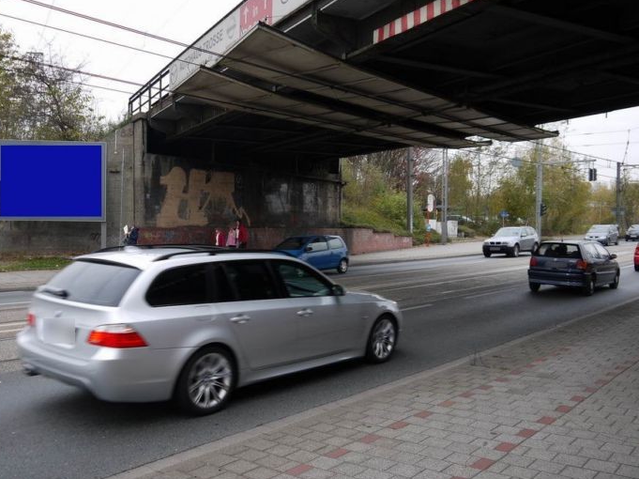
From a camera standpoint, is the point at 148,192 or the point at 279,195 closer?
the point at 148,192

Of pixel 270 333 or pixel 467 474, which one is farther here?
pixel 270 333

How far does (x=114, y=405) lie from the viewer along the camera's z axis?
5561 mm

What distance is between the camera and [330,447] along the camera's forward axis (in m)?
4.37

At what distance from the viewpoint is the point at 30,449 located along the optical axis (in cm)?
447

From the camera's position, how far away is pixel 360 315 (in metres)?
7.01

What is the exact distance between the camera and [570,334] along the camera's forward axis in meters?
9.24

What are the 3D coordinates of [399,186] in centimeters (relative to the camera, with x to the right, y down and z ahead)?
(796, -530, 5729)

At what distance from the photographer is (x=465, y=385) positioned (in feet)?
20.0

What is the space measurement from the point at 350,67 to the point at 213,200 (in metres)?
14.9

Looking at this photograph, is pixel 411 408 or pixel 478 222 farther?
pixel 478 222

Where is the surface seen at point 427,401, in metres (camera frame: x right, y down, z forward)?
(1.03, 1.55, 5.51)

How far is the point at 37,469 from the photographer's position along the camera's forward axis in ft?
13.5

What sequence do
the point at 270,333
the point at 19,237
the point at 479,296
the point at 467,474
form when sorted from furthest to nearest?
the point at 19,237 → the point at 479,296 → the point at 270,333 → the point at 467,474

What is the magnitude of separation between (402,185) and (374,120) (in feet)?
128

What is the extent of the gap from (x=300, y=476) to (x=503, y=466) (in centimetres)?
139

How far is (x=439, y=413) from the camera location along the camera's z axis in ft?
16.8

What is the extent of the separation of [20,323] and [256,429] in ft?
22.9

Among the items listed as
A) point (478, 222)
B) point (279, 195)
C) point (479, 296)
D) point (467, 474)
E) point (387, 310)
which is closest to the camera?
point (467, 474)

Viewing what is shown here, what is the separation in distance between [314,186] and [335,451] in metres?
28.4

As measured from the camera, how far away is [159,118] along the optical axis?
23.5 meters

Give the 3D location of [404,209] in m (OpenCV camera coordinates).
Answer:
(6.69, -2.32, 44.98)

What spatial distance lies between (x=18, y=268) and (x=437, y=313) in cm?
1544
